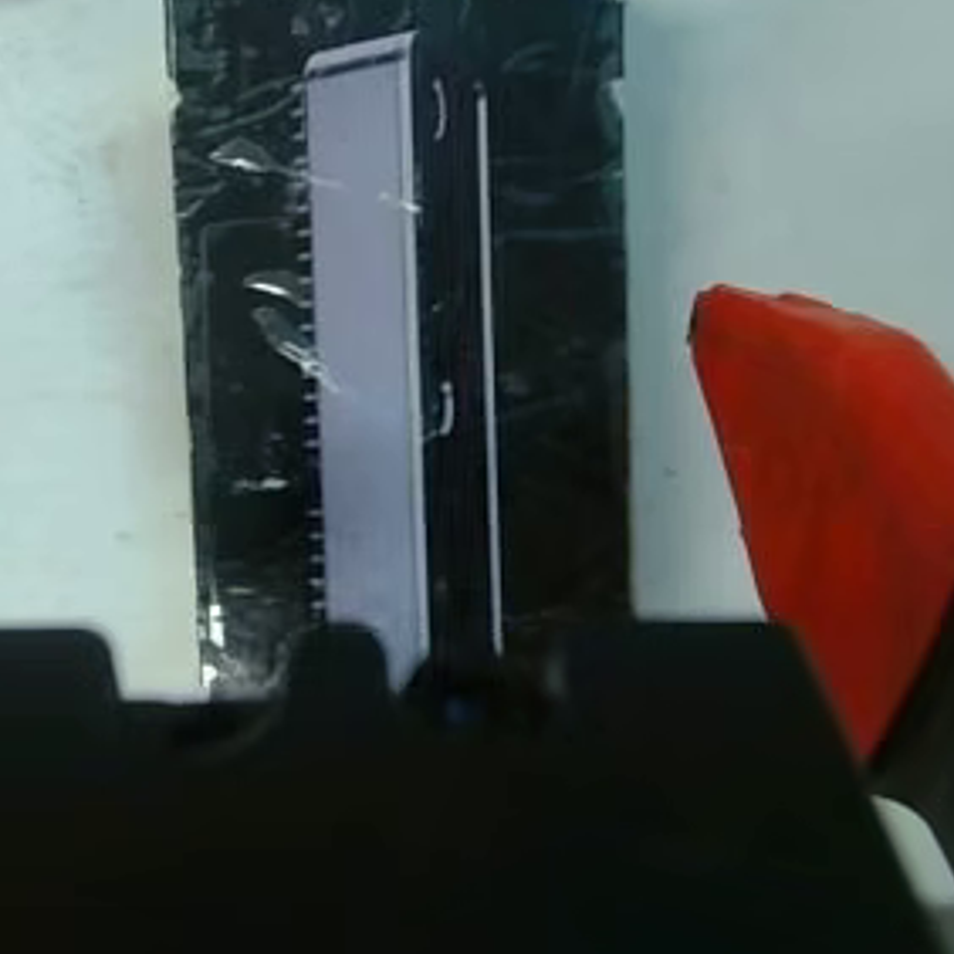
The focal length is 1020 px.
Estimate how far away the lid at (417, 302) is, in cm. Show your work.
Actual span: about 5.5 cm
Endpoints: (183, 315), (629, 292)
Span in pixels = sqrt((629 - 183)^2 + (315 - 292)^2) = 447 px
Depth = focal length * actual span / span in pixels = 1020 * 5.5 / 447 = 12.6 cm
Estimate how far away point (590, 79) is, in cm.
12.2
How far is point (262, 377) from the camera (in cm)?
12.9
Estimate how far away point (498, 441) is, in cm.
12.5
